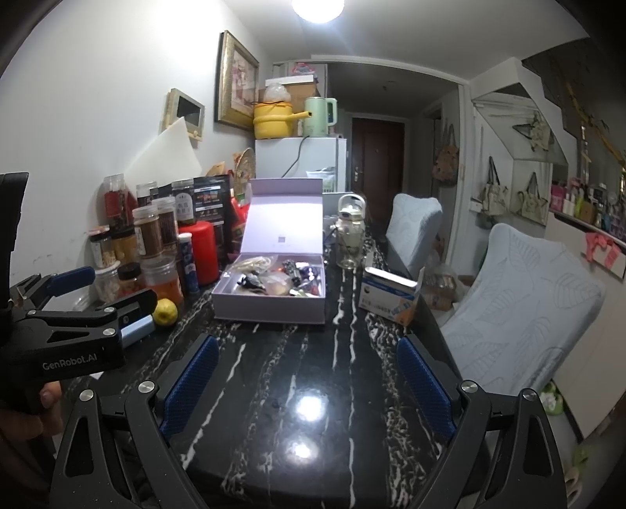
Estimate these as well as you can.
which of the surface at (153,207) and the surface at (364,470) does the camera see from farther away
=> surface at (153,207)
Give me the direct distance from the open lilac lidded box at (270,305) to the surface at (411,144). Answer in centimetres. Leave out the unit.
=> 402.8
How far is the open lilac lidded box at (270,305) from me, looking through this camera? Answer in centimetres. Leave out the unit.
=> 44.5
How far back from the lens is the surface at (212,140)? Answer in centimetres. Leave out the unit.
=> 91.0
